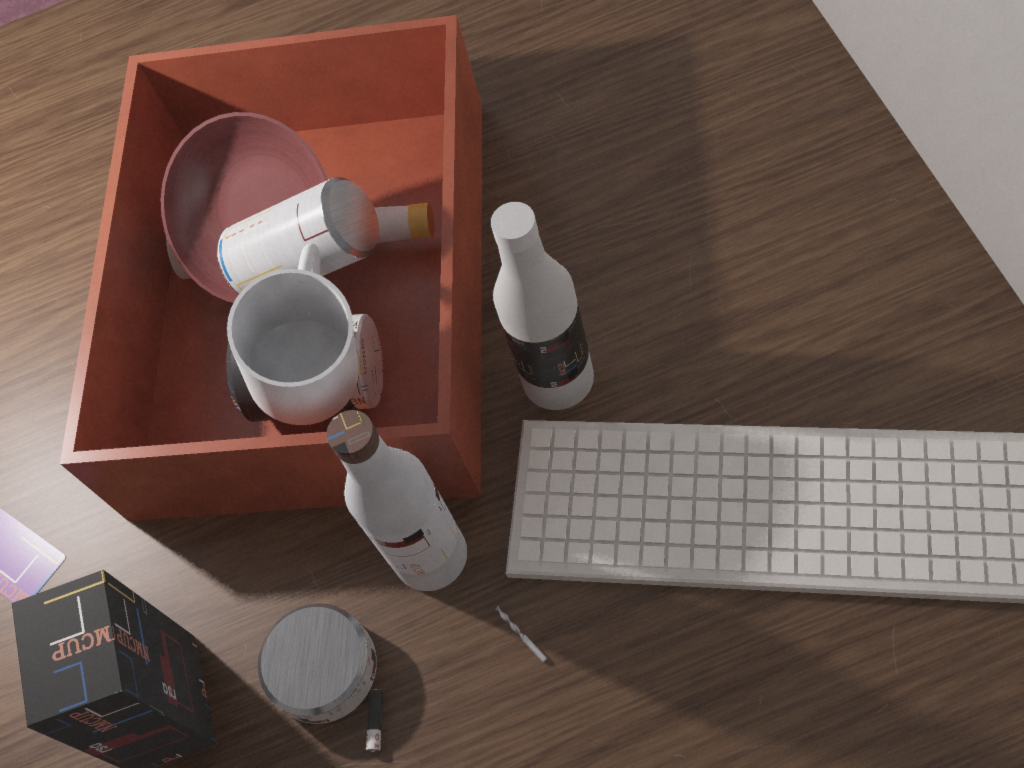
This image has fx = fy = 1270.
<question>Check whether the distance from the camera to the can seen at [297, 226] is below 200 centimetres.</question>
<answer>yes</answer>
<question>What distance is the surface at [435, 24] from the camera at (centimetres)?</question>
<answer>109.8</answer>
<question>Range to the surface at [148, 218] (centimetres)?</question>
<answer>113.2</answer>
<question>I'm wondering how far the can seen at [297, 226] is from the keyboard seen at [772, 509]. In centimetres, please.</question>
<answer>42.0</answer>
